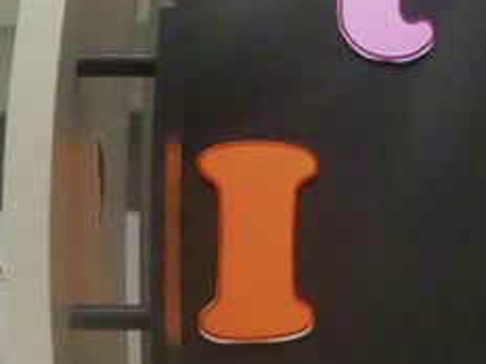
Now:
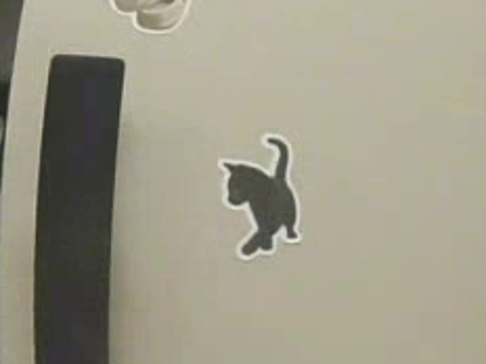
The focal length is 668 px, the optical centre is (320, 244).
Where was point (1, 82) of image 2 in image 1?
out of view
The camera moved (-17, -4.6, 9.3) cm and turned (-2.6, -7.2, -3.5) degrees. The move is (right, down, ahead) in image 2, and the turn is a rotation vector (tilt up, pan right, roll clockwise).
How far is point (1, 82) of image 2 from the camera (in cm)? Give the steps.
In image 1: out of view, so can't triangulate
Depth by eye ≈ 63.9 cm
